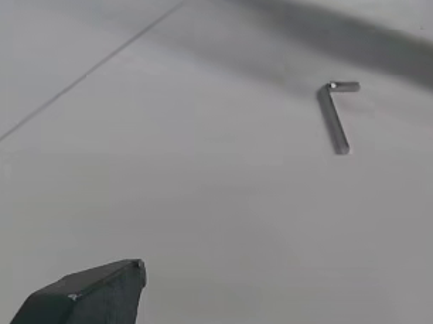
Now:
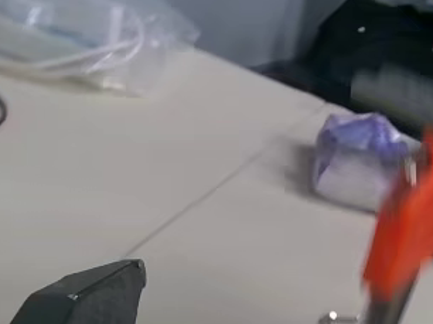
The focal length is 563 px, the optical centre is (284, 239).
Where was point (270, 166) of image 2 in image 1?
out of view
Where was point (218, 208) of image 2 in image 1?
[213, 0]
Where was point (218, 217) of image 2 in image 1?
[213, 8]
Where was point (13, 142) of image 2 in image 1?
out of view
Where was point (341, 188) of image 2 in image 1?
out of view
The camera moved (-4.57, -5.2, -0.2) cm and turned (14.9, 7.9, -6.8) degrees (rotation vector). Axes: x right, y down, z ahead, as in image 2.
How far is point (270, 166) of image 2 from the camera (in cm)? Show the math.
Same point in image 1: out of view, so can't triangulate
Depth ≈ 53.5 cm
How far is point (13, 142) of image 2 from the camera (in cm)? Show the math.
Same point in image 1: out of view, so can't triangulate
Depth ≈ 43.6 cm
